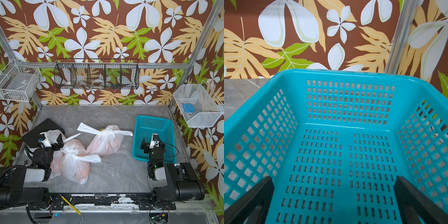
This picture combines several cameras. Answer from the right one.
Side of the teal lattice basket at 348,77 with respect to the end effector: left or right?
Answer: right
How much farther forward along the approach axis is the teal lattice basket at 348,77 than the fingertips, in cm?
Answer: 17.1
